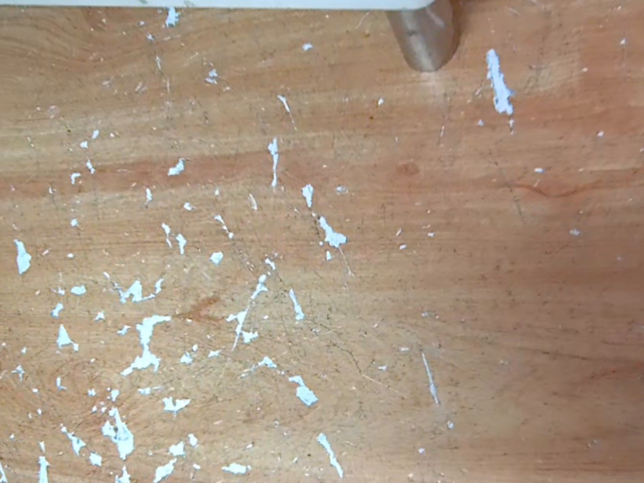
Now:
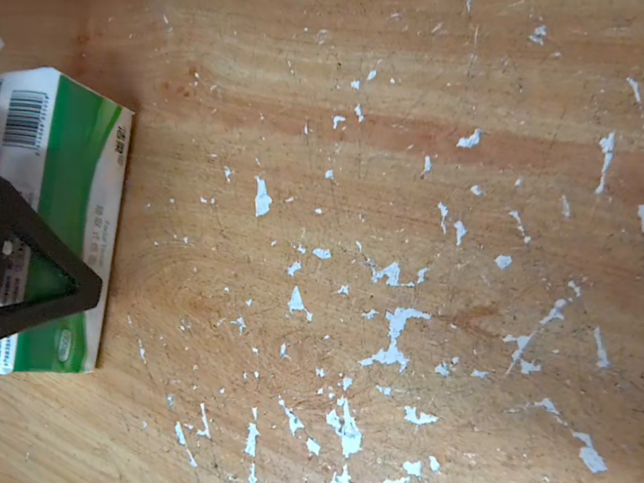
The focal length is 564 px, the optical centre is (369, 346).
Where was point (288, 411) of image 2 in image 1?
[70, 434]
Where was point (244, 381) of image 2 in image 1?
[30, 421]
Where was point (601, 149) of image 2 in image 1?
[270, 153]
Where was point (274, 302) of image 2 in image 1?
[46, 343]
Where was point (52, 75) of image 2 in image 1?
moved
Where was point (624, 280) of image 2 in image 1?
[302, 248]
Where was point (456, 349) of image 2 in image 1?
[194, 339]
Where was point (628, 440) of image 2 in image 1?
[327, 371]
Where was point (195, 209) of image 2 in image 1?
out of view
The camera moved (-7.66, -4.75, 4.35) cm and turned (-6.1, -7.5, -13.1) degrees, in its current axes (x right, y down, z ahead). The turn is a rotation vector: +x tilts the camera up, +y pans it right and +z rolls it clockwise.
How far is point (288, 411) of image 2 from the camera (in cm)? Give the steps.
Match in image 1: (70, 434)
Lens distortion: small
Without the rotation = (70, 434) rotated by (6.1, 7.5, 13.1) degrees = (155, 313)
Disparity in x = 155 - 288 = -133 px
Pixels from centre = 155 - 369 = -214 px
Depth = (focal length * move right - pixels from centre * move ahead) / disparity = (564 * (-7.66) - (-214) * 4.35) / (-133) = (-4320.24 - (-930.9)) / (-133) = -3389.34 / (-133) = 25.5 cm
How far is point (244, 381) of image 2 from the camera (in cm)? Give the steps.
Match in image 1: (30, 421)
Lens distortion: small
Without the rotation = (30, 421) rotated by (6.1, 7.5, 13.1) degrees = (123, 293)
Disparity in x = 123 - 244 = -121 px
Pixels from centre = 123 - 369 = -246 px
Depth = (focal length * move right - pixels from centre * move ahead) / disparity = (564 * (-7.66) - (-246) * 4.35) / (-121) = (-4320.24 - (-1070.1)) / (-121) = -3250.14 / (-121) = 26.9 cm
